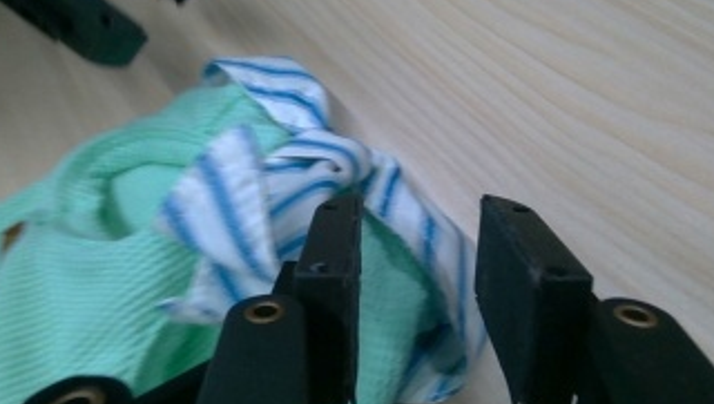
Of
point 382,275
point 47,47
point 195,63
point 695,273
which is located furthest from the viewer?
point 47,47

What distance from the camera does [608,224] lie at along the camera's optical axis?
0.507 feet

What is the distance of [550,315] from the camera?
6.9cm

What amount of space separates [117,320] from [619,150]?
16.4cm

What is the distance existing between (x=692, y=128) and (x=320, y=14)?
6.37 inches

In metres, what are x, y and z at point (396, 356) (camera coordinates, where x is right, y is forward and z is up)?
(0.009, 0.109, -0.035)

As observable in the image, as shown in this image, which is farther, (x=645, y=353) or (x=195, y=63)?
(x=195, y=63)

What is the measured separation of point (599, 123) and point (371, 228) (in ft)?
0.334

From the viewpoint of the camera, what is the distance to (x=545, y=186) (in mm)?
165

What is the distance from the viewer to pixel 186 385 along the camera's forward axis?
0.064 meters

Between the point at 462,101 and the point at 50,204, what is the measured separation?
156 millimetres

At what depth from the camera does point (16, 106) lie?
8.71 inches

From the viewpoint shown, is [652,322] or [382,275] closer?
[652,322]

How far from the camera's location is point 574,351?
0.230ft

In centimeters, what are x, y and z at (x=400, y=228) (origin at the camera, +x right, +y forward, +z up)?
(1.1, 12.4, -0.7)

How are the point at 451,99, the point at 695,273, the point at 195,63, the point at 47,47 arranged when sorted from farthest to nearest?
the point at 47,47
the point at 195,63
the point at 451,99
the point at 695,273

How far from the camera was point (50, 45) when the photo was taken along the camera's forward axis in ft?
0.794

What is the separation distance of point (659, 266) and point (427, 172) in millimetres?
79

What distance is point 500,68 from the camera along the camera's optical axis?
0.641 ft

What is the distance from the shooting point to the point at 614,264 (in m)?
0.148

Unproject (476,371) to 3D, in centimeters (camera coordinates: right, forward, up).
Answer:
(3.2, 13.1, -4.6)
